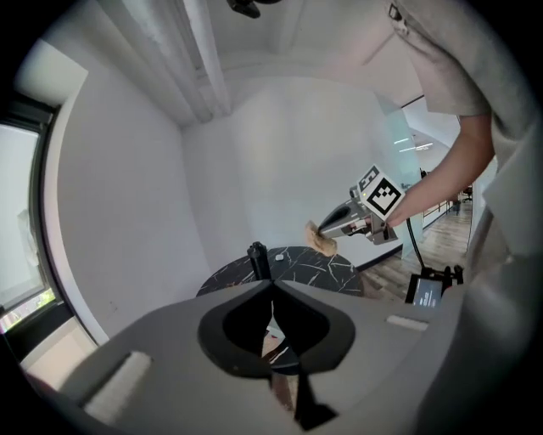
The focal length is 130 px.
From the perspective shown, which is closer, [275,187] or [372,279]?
[275,187]

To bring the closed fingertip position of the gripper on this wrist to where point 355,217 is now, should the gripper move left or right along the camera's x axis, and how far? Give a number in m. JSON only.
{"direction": "right", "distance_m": 0.165}

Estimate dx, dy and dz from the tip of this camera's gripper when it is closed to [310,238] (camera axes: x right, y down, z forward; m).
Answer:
(0.089, -0.003, 0.185)

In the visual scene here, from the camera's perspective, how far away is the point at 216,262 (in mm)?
1091

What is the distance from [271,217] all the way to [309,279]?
0.633 meters

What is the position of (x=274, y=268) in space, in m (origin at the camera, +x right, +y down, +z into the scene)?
(0.023, 0.290, 0.698)

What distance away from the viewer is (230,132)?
0.962m

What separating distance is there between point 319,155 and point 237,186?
764 millimetres

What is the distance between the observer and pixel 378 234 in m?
0.231

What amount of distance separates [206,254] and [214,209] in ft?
1.385

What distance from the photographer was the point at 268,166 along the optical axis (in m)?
1.016

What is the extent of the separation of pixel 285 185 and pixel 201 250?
0.943 metres

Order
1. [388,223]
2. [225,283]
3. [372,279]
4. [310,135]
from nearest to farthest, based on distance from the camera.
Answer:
1. [388,223]
2. [225,283]
3. [310,135]
4. [372,279]

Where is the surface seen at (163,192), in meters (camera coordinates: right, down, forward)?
(-0.729, -0.169, 0.717)

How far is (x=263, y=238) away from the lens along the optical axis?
3.552ft

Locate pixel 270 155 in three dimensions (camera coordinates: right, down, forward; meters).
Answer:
(-0.001, -0.518, 1.005)

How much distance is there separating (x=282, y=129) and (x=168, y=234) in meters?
1.197

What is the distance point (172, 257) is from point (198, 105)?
1131 mm

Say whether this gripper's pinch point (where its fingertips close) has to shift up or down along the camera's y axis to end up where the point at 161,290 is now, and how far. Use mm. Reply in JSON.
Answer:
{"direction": "down", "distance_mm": 350}

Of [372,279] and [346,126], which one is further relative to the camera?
[372,279]

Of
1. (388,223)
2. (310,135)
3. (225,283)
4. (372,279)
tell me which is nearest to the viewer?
(388,223)

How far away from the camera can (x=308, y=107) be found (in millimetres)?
967

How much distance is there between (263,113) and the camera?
95.5cm

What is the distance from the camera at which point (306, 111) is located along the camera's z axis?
0.972m

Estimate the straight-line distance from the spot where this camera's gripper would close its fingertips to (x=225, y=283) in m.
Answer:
0.654

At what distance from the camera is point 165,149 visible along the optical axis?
29.39 inches

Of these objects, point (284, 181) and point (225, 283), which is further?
point (284, 181)
